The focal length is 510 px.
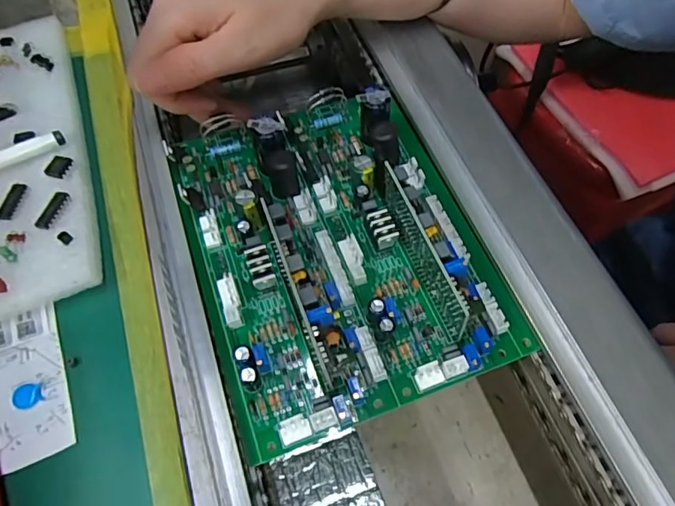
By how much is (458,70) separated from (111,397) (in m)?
0.248

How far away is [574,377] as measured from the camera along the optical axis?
0.215 m

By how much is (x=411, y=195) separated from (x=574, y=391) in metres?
0.112

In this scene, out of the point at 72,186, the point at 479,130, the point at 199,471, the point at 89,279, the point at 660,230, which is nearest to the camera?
the point at 199,471

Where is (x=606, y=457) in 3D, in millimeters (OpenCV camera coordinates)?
(112, 85, 203)

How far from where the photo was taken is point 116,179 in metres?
0.262

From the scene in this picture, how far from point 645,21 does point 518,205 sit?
0.445ft

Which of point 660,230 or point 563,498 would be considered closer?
point 563,498

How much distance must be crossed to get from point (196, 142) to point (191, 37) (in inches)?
2.26

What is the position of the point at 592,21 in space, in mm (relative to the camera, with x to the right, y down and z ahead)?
(162, -148, 311)

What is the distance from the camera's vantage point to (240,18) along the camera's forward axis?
249 mm

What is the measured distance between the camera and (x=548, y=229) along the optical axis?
24.0cm

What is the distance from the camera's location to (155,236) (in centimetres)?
25.0

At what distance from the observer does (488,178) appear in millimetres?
262

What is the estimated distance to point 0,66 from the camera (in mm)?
292

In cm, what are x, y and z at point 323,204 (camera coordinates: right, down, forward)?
(-0.7, -2.5, 26.7)

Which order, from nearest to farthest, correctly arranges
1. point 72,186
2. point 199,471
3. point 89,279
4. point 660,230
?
point 199,471 < point 89,279 < point 72,186 < point 660,230

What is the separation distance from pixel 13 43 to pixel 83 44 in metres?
0.035

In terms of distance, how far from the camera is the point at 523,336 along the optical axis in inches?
8.98

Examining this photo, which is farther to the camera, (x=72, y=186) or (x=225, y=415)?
(x=72, y=186)

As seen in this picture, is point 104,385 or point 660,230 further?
point 660,230

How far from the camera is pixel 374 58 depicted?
32.4cm

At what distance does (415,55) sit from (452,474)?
9.93 inches
